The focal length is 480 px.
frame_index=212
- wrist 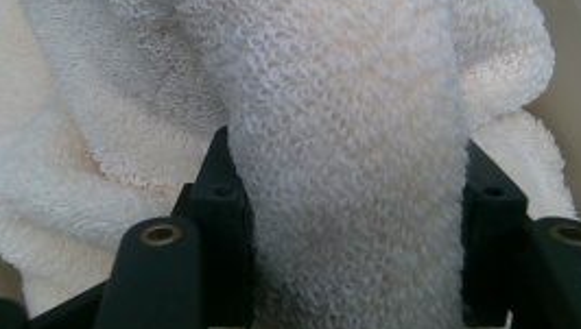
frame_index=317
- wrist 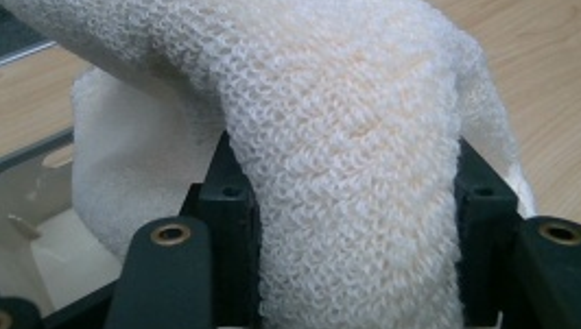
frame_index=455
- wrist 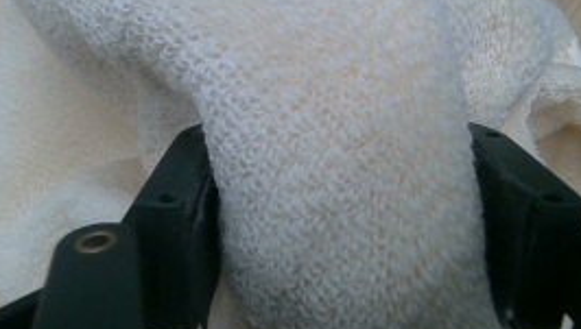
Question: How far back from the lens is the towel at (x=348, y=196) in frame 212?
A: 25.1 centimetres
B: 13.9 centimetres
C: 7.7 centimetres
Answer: C: 7.7 centimetres

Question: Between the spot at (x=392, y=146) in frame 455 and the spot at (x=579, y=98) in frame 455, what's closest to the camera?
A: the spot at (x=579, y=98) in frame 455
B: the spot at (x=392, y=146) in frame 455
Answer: B: the spot at (x=392, y=146) in frame 455

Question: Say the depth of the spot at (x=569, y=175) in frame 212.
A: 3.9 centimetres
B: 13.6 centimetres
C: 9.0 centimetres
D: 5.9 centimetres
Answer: B: 13.6 centimetres

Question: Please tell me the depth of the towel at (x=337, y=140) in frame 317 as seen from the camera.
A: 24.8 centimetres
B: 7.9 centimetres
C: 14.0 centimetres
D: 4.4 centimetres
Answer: B: 7.9 centimetres

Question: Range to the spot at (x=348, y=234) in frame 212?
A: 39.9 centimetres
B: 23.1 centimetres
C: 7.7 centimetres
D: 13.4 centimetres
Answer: C: 7.7 centimetres

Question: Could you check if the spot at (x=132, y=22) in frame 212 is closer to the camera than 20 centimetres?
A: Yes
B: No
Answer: A: Yes

